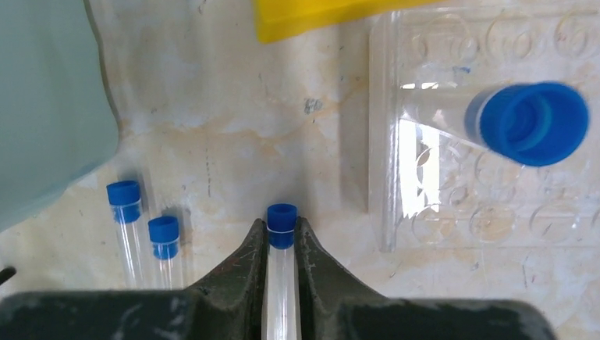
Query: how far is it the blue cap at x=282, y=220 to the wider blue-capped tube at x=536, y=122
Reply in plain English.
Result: Close to 9.8 centimeters.
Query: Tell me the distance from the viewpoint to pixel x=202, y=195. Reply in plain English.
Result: I'd estimate 15.1 centimeters.
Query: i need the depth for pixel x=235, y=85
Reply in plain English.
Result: The depth is 13.8 centimeters.
